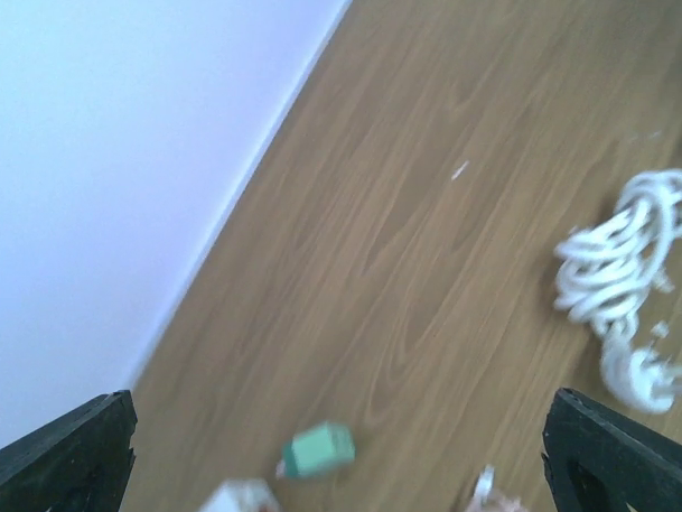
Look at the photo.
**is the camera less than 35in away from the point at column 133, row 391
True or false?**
true

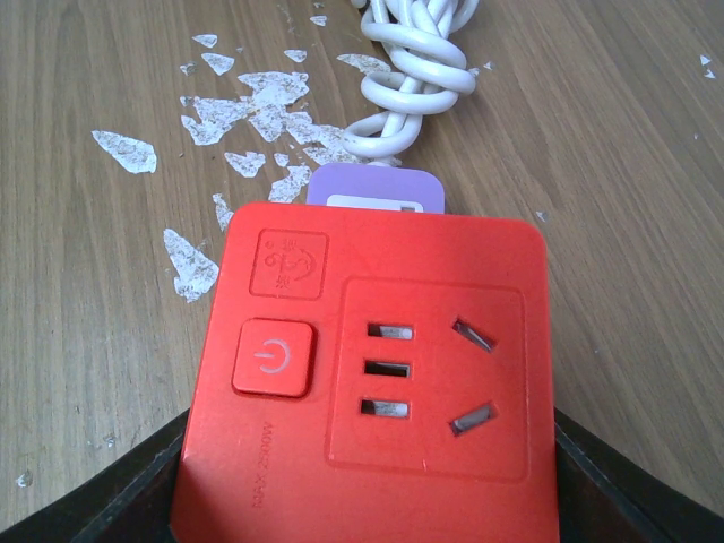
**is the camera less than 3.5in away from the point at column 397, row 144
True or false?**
false

